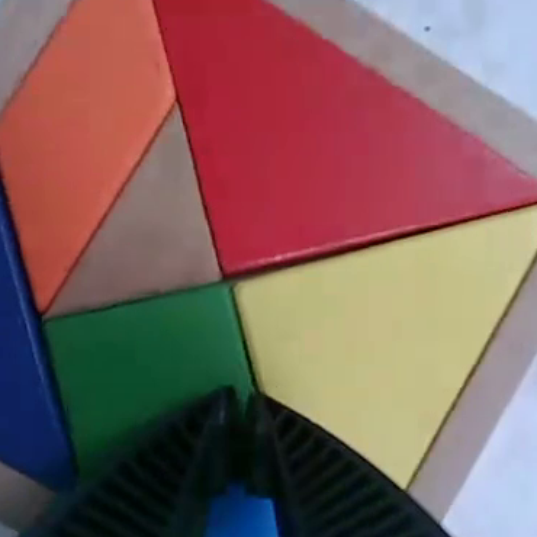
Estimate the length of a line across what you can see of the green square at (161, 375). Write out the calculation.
Actual size: about 3.6 cm
Edge pixels: (62, 400), (245, 355)
Size in the image = sqrt((245 - 62)^2 + (400 - 355)^2) = 188 px
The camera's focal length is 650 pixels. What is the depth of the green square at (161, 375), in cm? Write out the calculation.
Depth = focal length * actual size / size in the image = 650 * 3.6 / 188 = 12.4 cm
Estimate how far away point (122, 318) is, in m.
0.124
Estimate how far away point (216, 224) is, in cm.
12.7
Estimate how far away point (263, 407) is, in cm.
12.0
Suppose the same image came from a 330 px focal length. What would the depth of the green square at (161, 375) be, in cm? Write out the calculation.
Depth = focal length * actual size / size in the image = 330 * 3.6 / 188 = 6.3 cm
